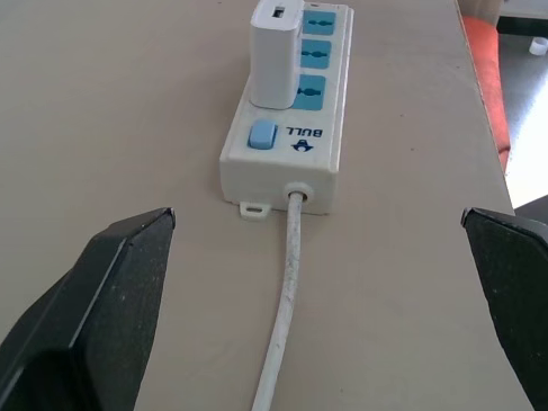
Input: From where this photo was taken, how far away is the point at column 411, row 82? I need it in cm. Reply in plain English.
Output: From where the picture was taken, the point at column 411, row 82 is about 29.9 cm away.
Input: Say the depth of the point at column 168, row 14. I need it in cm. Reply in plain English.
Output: The camera sees the point at column 168, row 14 at a depth of 35.9 cm.
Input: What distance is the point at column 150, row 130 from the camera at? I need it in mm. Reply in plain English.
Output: The depth of the point at column 150, row 130 is 260 mm.
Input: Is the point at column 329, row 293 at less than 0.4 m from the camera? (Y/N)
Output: Y
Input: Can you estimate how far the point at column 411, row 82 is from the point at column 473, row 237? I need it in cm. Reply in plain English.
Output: The straight-line distance between the point at column 473, row 237 and the point at column 411, row 82 is 22.7 cm.
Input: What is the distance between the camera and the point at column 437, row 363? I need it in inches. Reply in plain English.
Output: The camera is separated from the point at column 437, row 363 by 6.8 in.
